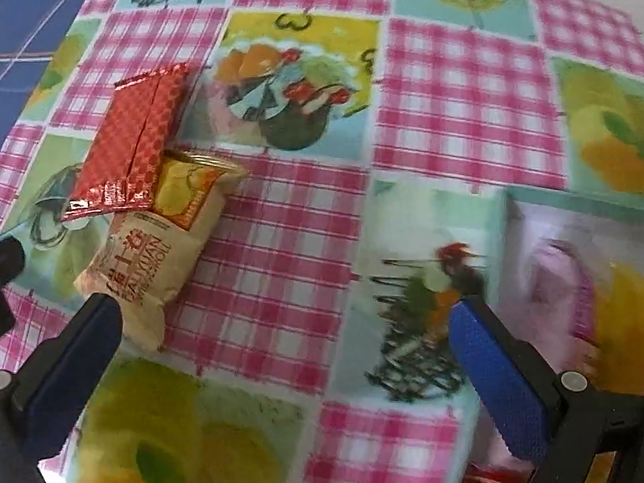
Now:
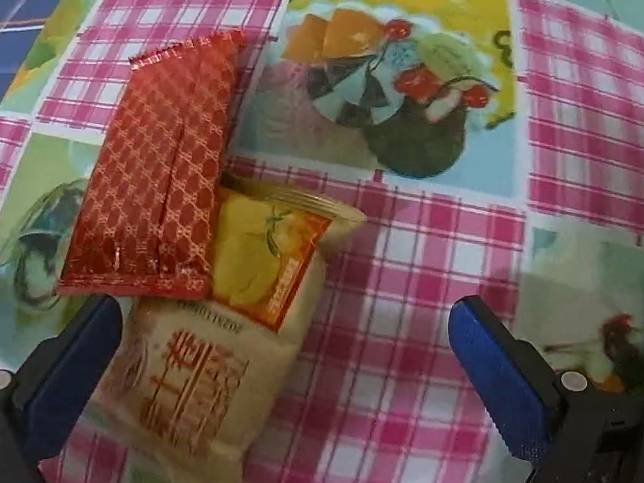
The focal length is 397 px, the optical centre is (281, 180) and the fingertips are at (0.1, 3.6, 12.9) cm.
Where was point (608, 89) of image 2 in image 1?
[458, 82]
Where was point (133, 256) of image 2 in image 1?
[111, 192]
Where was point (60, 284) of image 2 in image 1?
[63, 225]
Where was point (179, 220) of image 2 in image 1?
[138, 172]
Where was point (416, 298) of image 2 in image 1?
[285, 224]
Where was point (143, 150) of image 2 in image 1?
[120, 137]
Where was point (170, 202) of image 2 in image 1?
[134, 162]
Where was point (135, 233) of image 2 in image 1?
[113, 180]
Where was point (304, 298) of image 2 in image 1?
[206, 213]
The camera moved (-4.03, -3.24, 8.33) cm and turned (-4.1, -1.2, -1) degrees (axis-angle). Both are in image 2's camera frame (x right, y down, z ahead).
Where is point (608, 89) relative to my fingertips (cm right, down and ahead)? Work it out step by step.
In image 1: (458, 82)
Lens distortion: too large to triangulate
Depth ≈ 14.0 cm
Right of the camera ≈ 15.9 cm
Down from the camera ≈ -4.5 cm
Offset = (right, down, depth) - fingertips = (15.9, -4.5, 14.0) - (0.1, 3.6, 12.9) = (15.8, -8.1, 1.1) cm
Between the fingers? no
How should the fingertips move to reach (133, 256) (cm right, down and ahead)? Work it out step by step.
In image 1: (111, 192)
Lens distortion: small
With the camera's turn undone = (111, 192) rotated by (4.1, 1.2, 1) degrees = (121, 161)
Parallax in y = 161 - 256 = -95 px
Pixels from centre = 161 - 180 = -19 px
Depth = (focal length × move down - pixels from centre × move ahead) / parallax = (397 × (-3.24) - (-19) × 8.33) / (-95) = (-1286.28 - (-158.27)) / (-95) = -1128.01 / (-95) = 11.9 cm
Right of the camera ≈ -4.8 cm
Down from the camera ≈ 2.4 cm
Offset = (right, down, depth) - fingertips = (-4.8, 2.4, 11.9) - (0.1, 3.6, 12.9) = (-4.9, -1.2, -1.0) cm
Between the fingers? maybe
